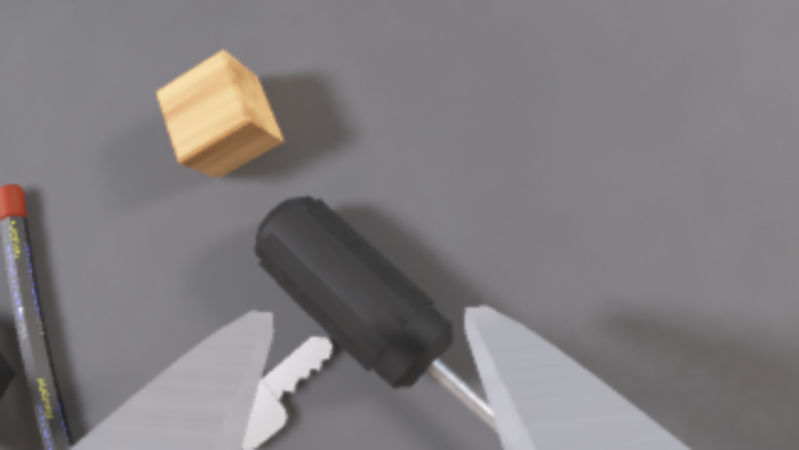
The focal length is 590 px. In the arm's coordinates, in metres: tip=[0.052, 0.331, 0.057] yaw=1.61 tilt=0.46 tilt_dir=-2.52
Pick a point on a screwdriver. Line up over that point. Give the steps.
Screwdriver: pixel (360, 298)
Where the gripper would land: (384, 317)
Error right in the picture ≈ -0.006 m
Error up in the picture ≈ 0.004 m
Picture right, in the arm's axes = (cos(yaw), sin(yaw)) = (cos(1.61), sin(1.61)) = (-0.039, 0.999)
Picture up, in the arm's axes = (-sin(yaw), cos(yaw)) = (-0.999, -0.039)
Move = error right × picture right + error up × picture up = -0.006 × (-0.039, 0.999) + 0.004 × (-0.999, -0.039) = (-0.004, -0.006) m
Target = tip + move = (0.052, 0.331) + (-0.004, -0.006) = (0.048, 0.325) m
Distance to move = √((-0.004)² + (-0.006)²) = 0.007 m
Lined up before moving (within 0.02 m)? 0.007 < 0.02, so yes
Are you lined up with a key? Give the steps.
Key: pixel (283, 382)
Where the gripper would land: (384, 317)
Error right in the picture ≈ -0.033 m
Error up in the picture ≈ -0.019 m
Picture right, in the arm's axes = (cos(yaw), sin(yaw)) = (cos(1.61), sin(1.61)) = (-0.039, 0.999)
Picture up, in the arm's axes = (-sin(yaw), cos(yaw)) = (-0.999, -0.039)
Move = error right × picture right + error up × picture up = -0.033 × (-0.039, 0.999) + (-0.019) × (-0.999, -0.039) = (0.020, -0.032) m
Target = tip + move = (0.052, 0.331) + (0.020, -0.032) = (0.072, 0.299) m
Distance to move = √(0.020² + (-0.032)²) = 0.038 m
Lined up (within 0.02 m)? 0.038 ≥ 0.02, so no
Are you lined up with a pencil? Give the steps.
Pencil: pixel (33, 323)
Where the gripper would land: (384, 317)
Error right in the picture ≈ -0.123 m
Error up in the picture ≈ -0.007 m
Picture right, in the arm's axes = (cos(yaw), sin(yaw)) = (cos(1.61), sin(1.61)) = (-0.039, 0.999)
Picture up, in the arm's axes = (-sin(yaw), cos(yaw)) = (-0.999, -0.039)
Move = error right × picture right + error up × picture up = -0.123 × (-0.039, 0.999) + (-0.007) × (-0.999, -0.039) = (0.012, -0.123) m
Target = tip + move = (0.052, 0.331) + (0.012, -0.123) = (0.064, 0.208) m
Distance to move = √(0.012² + (-0.123)²) = 0.124 m
Lined up (within 0.02 m)? 0.124 ≥ 0.02, so no
